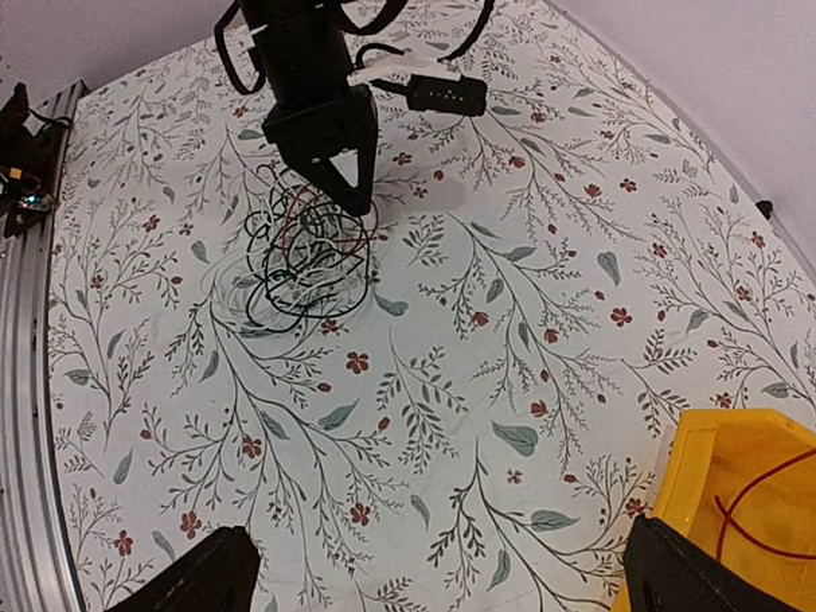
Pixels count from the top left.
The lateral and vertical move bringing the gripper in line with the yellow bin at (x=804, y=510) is 29.2 cm to the right and 15.6 cm down.
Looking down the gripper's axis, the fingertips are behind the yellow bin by 10.4 cm.
